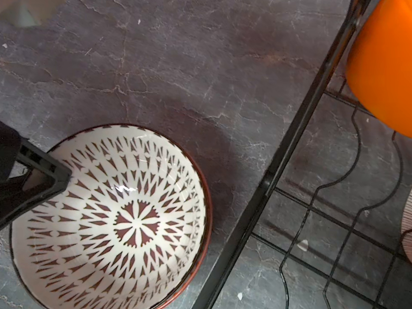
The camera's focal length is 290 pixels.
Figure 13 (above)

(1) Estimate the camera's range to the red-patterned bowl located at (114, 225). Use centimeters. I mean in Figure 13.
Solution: 23.0cm
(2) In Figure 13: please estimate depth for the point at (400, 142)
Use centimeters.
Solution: 22.2cm
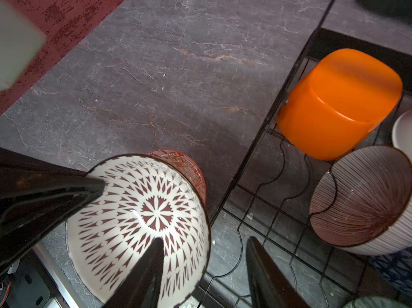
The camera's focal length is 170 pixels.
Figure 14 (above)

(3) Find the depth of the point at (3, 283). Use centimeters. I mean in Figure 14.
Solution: 23.4cm
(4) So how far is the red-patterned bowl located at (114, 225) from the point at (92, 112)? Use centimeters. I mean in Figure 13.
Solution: 11.9cm
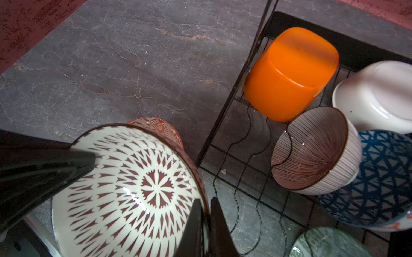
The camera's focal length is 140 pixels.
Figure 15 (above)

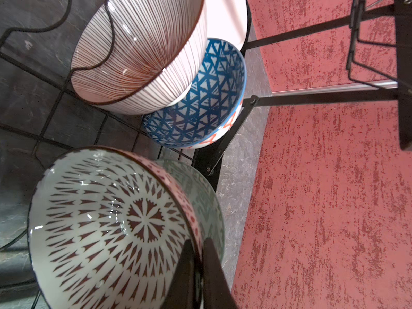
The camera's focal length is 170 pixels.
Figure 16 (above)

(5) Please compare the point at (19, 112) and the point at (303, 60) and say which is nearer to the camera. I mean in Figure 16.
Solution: the point at (19, 112)
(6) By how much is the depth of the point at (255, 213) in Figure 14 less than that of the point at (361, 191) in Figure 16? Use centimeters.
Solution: 25.2cm
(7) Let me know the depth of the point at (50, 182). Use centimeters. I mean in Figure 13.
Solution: 20.3cm
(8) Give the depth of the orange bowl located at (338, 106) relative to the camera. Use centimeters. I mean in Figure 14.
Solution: 18.3cm
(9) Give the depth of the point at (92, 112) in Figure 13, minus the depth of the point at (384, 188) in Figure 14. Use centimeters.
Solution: 10.2cm
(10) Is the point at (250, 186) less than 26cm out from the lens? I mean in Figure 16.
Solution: nope
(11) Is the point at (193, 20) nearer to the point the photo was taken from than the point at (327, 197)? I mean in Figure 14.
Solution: nope
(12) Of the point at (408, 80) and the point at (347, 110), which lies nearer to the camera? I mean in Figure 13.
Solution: the point at (408, 80)
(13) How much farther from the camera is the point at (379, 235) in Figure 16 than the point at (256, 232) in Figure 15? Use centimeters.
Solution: 23.6cm
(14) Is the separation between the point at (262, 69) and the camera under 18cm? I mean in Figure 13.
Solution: nope
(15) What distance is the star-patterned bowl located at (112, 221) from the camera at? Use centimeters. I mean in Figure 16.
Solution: 13.5cm
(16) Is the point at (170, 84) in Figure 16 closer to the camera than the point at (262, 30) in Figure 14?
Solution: yep
